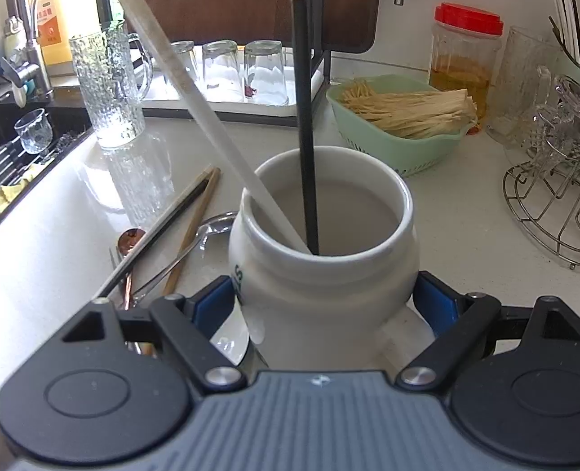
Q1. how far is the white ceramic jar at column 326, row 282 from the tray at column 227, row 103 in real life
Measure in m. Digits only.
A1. 0.370

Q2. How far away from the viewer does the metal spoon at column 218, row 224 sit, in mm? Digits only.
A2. 282

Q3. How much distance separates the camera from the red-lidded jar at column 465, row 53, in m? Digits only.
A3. 0.315

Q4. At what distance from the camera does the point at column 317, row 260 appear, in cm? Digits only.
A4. 9.5

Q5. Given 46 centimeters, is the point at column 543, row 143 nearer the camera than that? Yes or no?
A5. yes

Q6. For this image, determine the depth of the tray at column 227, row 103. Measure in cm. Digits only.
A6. 40.4

